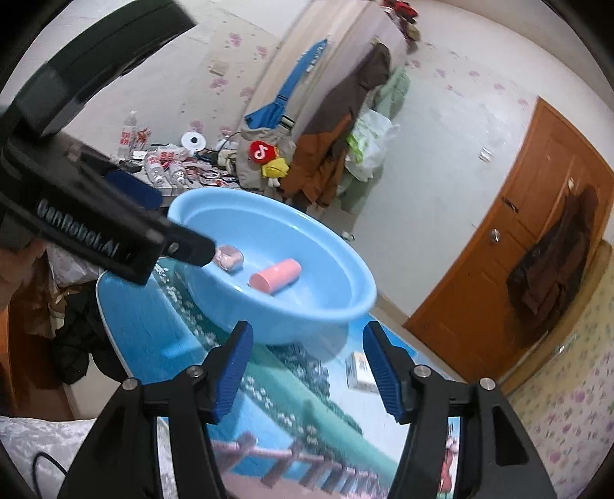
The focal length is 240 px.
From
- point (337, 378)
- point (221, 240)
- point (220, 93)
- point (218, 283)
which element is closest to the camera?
point (218, 283)

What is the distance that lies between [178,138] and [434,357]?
209.2cm

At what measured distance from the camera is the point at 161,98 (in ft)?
2.441

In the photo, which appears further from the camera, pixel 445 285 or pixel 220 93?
pixel 445 285

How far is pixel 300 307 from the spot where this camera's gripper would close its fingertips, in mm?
41

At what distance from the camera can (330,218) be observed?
1747mm

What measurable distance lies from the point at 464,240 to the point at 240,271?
142.9cm

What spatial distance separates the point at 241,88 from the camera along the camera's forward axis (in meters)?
1.006

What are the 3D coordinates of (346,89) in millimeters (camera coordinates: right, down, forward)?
(183, -819, 871)

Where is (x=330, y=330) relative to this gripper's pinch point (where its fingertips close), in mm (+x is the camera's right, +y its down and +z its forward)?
(31, 58, 193)

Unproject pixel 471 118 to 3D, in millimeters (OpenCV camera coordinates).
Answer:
(1067, -945, 1027)

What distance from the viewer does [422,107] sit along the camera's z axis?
1.196 m

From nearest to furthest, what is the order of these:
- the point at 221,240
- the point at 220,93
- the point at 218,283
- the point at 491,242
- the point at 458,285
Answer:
the point at 218,283 → the point at 221,240 → the point at 220,93 → the point at 491,242 → the point at 458,285

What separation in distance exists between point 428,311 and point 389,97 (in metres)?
1.430

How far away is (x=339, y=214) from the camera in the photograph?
1.700 meters

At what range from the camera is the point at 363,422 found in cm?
20.9

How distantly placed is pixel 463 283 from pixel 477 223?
39.7cm

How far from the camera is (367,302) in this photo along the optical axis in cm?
22.8

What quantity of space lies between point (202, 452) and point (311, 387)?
20.1cm

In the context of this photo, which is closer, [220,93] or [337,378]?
[337,378]

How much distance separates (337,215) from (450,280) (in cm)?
92.3

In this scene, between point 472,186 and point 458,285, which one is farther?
point 458,285

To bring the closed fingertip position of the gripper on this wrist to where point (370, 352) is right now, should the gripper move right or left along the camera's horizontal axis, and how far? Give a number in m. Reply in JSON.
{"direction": "right", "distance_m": 0.027}

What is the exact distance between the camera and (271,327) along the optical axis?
0.197 metres

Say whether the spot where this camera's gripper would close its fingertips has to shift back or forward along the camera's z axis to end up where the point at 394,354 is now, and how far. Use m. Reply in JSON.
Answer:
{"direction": "back", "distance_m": 0.046}

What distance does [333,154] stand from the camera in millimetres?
998

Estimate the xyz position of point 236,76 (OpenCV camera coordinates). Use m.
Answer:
(-0.385, -1.015, 0.929)
